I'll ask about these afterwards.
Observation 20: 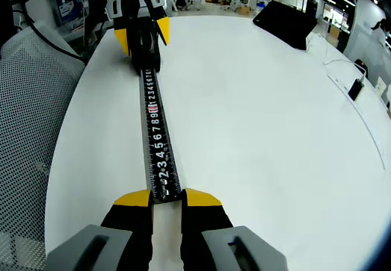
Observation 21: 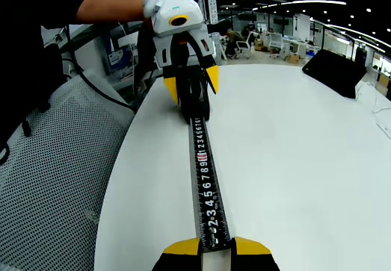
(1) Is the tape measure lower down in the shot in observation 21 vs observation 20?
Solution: Yes.
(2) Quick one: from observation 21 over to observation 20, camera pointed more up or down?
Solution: Down.
